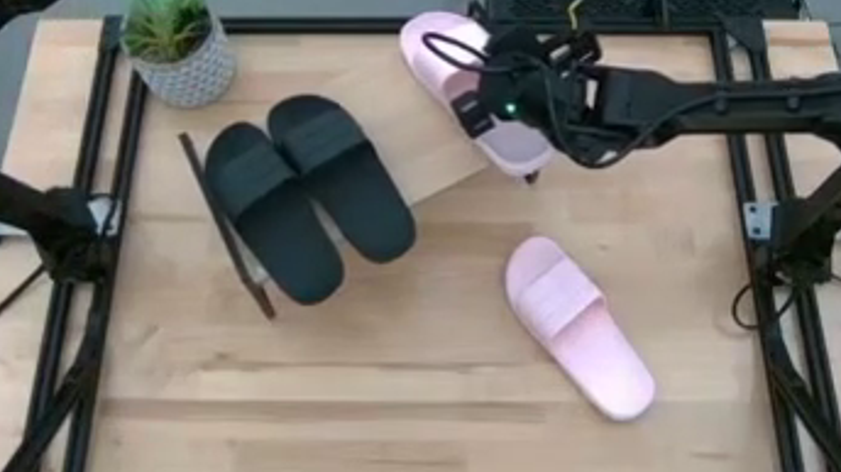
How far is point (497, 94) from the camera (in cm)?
75.5
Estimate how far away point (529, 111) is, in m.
0.756
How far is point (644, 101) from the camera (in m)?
0.733
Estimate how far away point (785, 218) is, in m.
0.899
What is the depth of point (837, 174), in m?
0.806
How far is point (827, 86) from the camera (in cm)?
67.0
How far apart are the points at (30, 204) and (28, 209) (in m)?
0.006
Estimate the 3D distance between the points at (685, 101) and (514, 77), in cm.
16.0
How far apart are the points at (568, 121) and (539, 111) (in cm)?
3.0
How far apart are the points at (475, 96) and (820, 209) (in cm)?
39.0
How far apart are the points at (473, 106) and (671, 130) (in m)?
0.225
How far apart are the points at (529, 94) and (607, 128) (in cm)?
8.2
